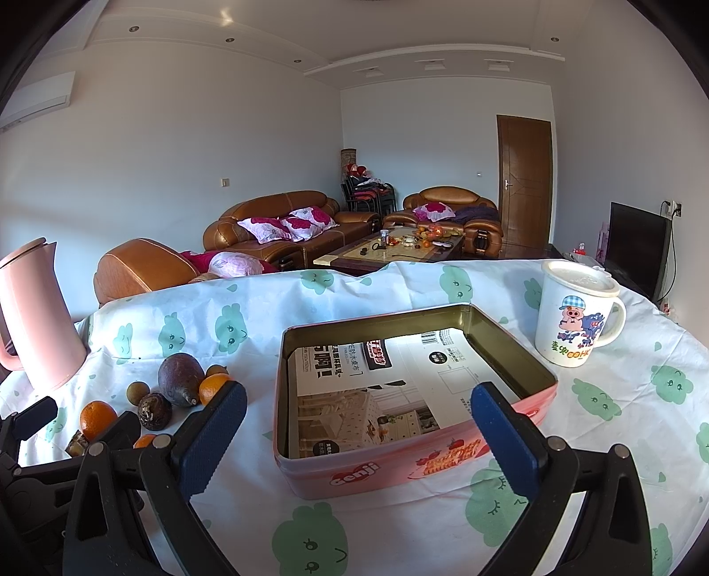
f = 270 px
**Need to know how much deeper the white cartoon mug seen at [574, 313] is than the pink tin seen at [412, 463]. I need it in cm. Digits only.**
6.4

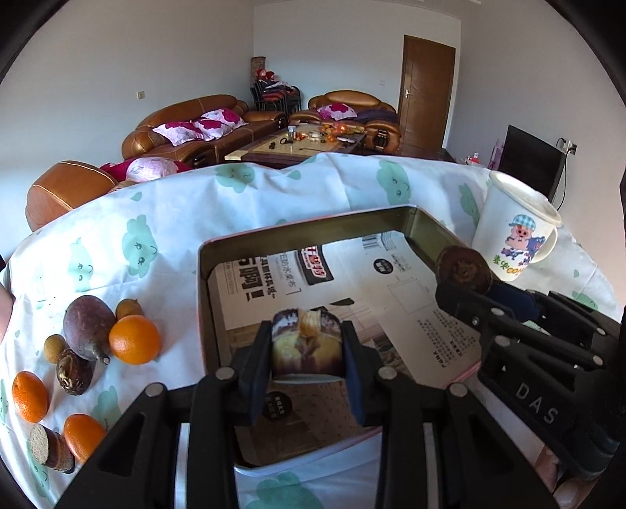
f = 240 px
**Need to know how much deeper point [288, 86] is than the cloth seen at [164, 219]. I need it in cm. Digits only.**
291.8

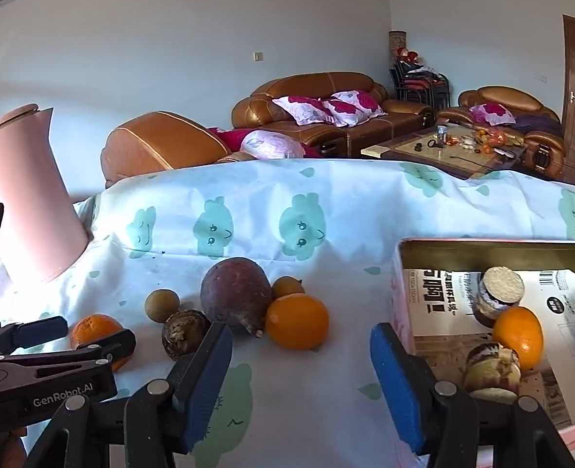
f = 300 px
**Need to know how much deeper point [346, 241] is than the tin box seen at [403, 286]. I need it in cm. Digits only.**
10.6

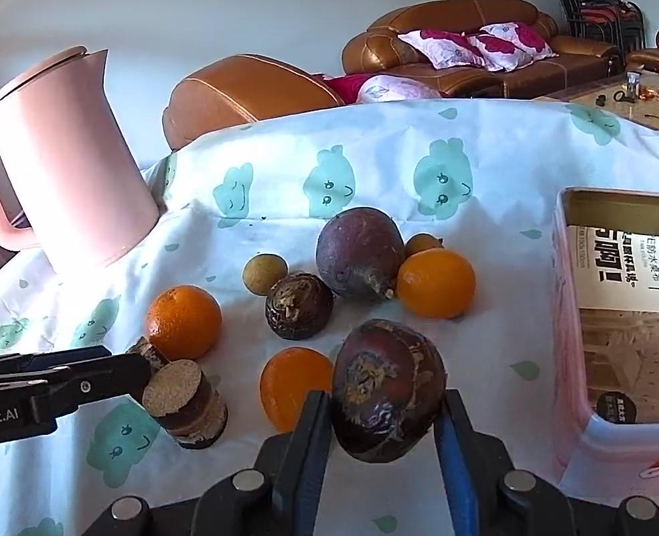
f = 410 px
**Need to know how much deeper the pink kettle seen at [60, 170] is than the dark brown round fruit seen at [388, 371]. I need it in cm. Digits only.**
21.9

